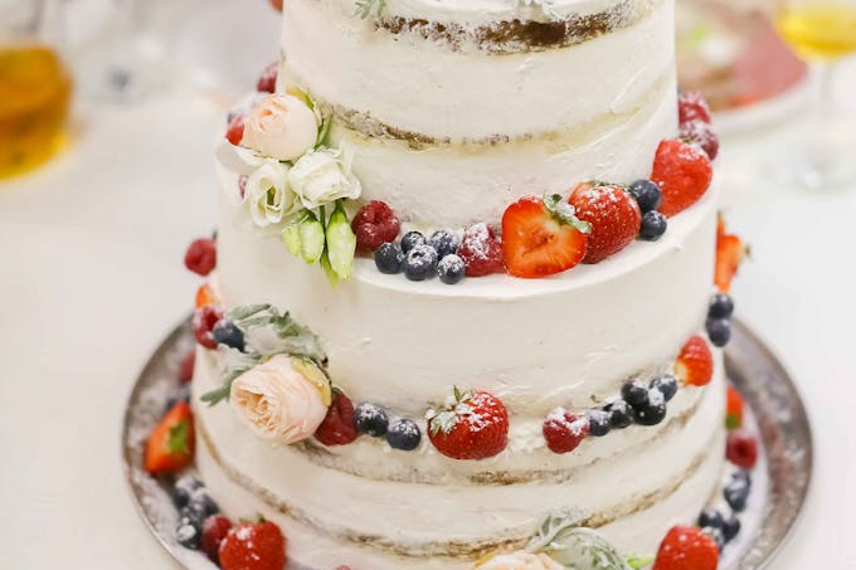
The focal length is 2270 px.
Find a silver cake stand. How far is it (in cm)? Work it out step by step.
Pixel: (734, 560)
Endpoints: (145, 520), (801, 497)
Size in the image = √((801 - 145)² + (520 - 497)²) = 656 px
Physical size ≈ 30.3 cm
Depth = focal length · physical size / size in the image = 2270 · 30.3 / 656 = 104.8 cm
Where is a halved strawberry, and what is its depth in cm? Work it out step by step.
Pixel: (606, 217)
Endpoints: (594, 183), (617, 251)
Size in the image = √((617 - 594)² + (251 - 183)²) = 72 px
Physical size ≈ 3.0 cm
Depth = focal length · physical size / size in the image = 2270 · 3.0 / 72 = 94.6 cm
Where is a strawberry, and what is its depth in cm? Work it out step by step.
Pixel: (543, 237)
Endpoints: (501, 237), (587, 238)
Size in the image = √((587 - 501)² + (238 - 237)²) = 86 px
Physical size ≈ 3.5 cm
Depth = focal length · physical size / size in the image = 2270 · 3.5 / 86 = 92.4 cm
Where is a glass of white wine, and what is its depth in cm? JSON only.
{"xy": [831, 28], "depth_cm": 128.7}
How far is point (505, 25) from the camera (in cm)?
91.3
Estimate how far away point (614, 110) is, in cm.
95.2
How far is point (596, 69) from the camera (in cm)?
93.8
